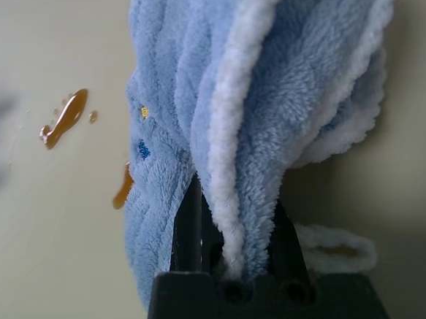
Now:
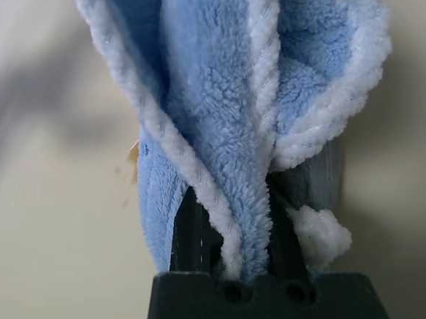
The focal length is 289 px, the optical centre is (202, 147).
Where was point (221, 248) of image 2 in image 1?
moved
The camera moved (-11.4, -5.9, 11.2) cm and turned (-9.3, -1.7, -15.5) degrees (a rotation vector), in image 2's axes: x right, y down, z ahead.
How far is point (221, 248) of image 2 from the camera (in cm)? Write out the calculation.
In image 1: it moved, so can't triangulate
Depth by eye ≈ 7.1 cm
